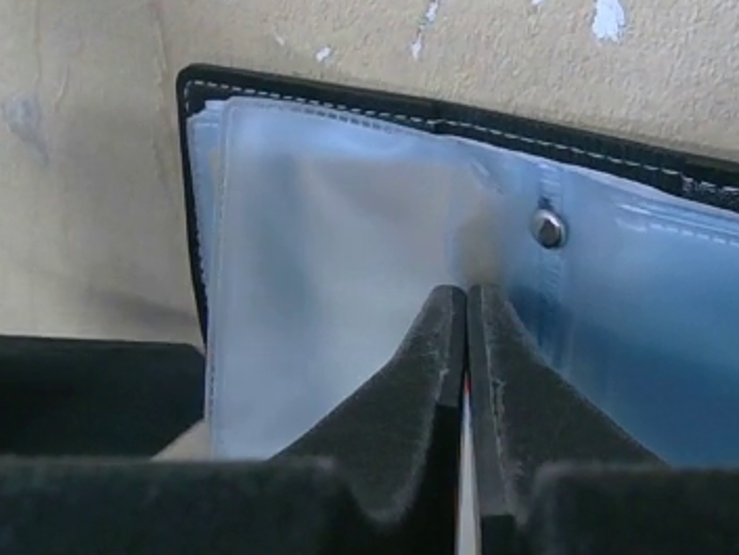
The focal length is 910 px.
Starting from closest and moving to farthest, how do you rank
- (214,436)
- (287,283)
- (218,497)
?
(218,497), (287,283), (214,436)

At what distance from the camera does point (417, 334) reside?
12.0 centimetres

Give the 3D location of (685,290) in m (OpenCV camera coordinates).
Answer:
(0.045, 0.002, 0.126)

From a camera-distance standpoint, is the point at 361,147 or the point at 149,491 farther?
the point at 361,147

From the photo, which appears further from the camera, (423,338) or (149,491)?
(423,338)

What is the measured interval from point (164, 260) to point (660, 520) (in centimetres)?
18.6

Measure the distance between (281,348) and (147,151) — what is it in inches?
2.07

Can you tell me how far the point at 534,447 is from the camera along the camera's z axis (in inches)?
3.23

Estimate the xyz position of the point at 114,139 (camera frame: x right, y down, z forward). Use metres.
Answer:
(-0.055, -0.030, 0.202)

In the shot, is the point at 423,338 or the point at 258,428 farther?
the point at 258,428

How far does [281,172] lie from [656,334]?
73mm

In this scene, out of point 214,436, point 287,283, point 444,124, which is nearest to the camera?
point 444,124

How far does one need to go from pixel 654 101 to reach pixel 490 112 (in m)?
0.03

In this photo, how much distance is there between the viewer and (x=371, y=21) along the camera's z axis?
14.6cm

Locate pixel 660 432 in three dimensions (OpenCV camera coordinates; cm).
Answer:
(4.4, 2.3, 13.5)

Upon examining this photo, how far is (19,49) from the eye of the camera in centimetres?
21.1

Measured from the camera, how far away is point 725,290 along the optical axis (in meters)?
0.12

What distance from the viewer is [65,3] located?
0.634ft

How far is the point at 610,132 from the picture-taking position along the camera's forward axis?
128 millimetres

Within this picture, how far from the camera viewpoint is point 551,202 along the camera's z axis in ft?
0.44

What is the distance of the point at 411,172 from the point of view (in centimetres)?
14.9

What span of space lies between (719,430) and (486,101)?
0.06 metres
